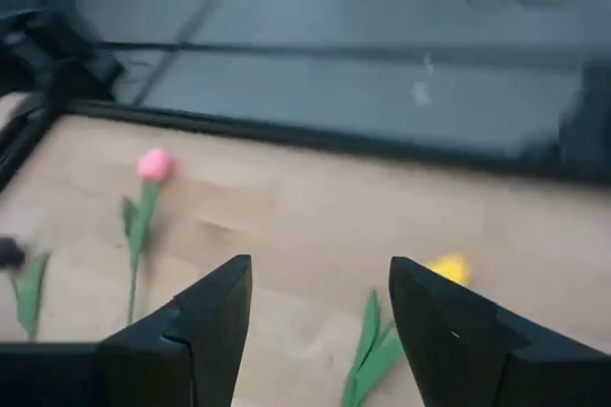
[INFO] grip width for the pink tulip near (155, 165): 3.8 centimetres
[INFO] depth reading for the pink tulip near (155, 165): 42.9 centimetres
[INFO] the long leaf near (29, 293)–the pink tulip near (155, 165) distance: 20.2 centimetres
